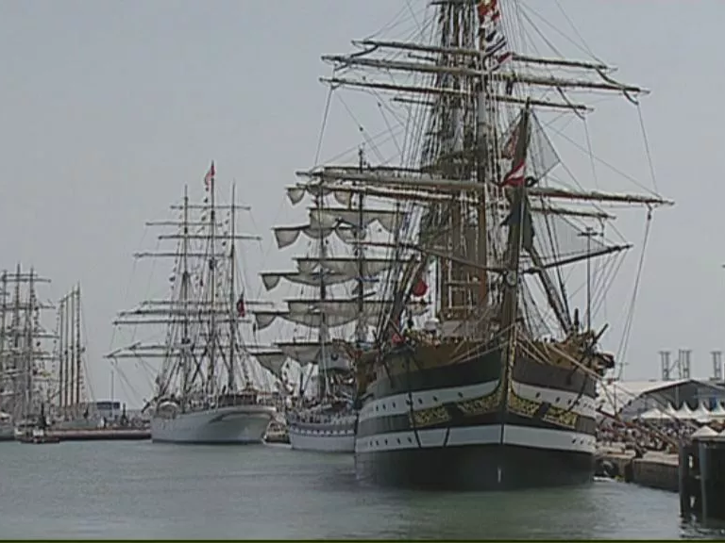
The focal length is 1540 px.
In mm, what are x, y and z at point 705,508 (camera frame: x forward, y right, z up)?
(37621, 8443, -5843)

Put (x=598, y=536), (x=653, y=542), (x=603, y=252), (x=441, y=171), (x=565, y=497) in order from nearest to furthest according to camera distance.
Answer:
(x=653, y=542) → (x=598, y=536) → (x=565, y=497) → (x=603, y=252) → (x=441, y=171)

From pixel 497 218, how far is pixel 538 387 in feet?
27.9

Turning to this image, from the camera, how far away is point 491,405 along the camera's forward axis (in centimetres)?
4848

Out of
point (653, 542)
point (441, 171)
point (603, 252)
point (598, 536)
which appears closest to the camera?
point (653, 542)

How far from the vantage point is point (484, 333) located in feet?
170

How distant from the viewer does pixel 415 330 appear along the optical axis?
182ft

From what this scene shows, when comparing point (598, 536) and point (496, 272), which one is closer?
point (598, 536)

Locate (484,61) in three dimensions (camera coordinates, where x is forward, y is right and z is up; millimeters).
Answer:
(63179, 5035, 8651)

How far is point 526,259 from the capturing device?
56.2 m

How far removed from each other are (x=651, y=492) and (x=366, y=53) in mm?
21996

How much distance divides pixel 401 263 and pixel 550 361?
16865 mm

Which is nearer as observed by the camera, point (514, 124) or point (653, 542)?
point (653, 542)

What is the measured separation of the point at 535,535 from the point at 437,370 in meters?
15.7

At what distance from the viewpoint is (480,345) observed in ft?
162

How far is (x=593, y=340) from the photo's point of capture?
5320 cm

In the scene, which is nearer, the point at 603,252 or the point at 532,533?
the point at 532,533

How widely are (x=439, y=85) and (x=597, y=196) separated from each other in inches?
536

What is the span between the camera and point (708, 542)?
33.0 m

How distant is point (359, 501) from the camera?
4870cm

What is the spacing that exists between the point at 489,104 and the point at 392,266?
12395 millimetres

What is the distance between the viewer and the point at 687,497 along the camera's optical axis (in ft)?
132

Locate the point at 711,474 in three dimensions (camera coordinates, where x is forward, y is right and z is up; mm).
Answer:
(37618, 8583, -5006)
